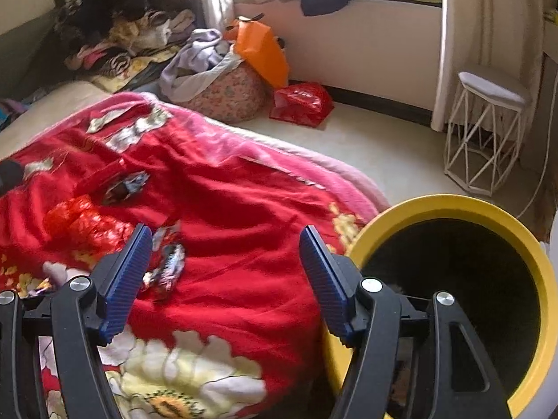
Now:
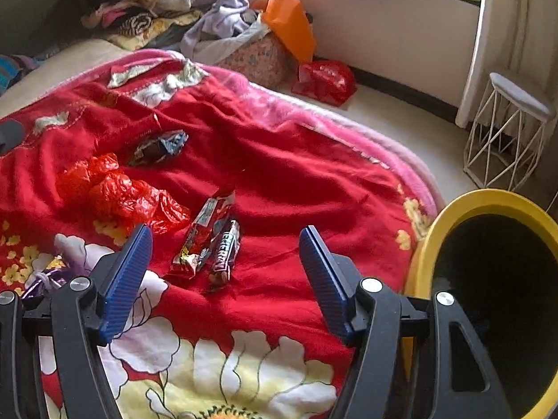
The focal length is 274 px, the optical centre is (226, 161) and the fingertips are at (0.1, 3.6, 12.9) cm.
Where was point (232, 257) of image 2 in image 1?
[174, 273]
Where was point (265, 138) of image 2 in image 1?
[210, 173]
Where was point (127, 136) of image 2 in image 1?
[100, 179]
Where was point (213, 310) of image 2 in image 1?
[159, 315]
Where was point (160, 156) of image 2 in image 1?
[126, 194]
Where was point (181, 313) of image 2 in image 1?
[136, 318]
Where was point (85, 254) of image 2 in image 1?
[66, 276]
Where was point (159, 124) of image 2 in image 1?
[125, 167]
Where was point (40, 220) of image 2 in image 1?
[31, 252]
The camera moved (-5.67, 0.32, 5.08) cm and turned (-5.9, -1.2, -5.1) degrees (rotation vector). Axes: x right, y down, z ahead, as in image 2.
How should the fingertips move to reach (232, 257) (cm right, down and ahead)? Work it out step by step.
Same point in image 1: (174, 273)
Lens distortion: too large to triangulate
Estimated depth: about 20.0 cm
Right of the camera: about 0.5 cm
Down from the camera: about 7.3 cm
From the fingertips = (right, down, depth) - fingertips = (0.5, 7.3, 20.0) - (0.1, 3.6, 12.9) = (0.4, 3.7, 7.1) cm
Between the fingers? no
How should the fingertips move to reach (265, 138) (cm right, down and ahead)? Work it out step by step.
Same point in image 1: (210, 173)
Lens distortion: small
With the camera's turn undone = (210, 173) rotated by (5.9, 1.2, 5.1) degrees = (216, 144)
Disparity in x = 216 - 265 = -49 px
Pixels from centre = 216 - 226 = -10 px
Depth = (focal length * move right - pixels from centre * move ahead) / disparity = (274 * (-5.67) - (-10) * 5.08) / (-49) = (-1553.58 - (-50.8)) / (-49) = -1502.78 / (-49) = 30.7 cm
Right of the camera = (x - centre x) * depth / focal length = (265 - 226) * 30.7 / 274 = 4.4 cm
Down from the camera = (y - centre y) * depth / focal length = (138 - 161) * 30.7 / 274 = -2.6 cm
From the fingertips = (right, down, depth) - fingertips = (4.4, -2.6, 30.7) - (0.1, 3.6, 12.9) = (4.3, -6.2, 17.8) cm
Between the fingers? no
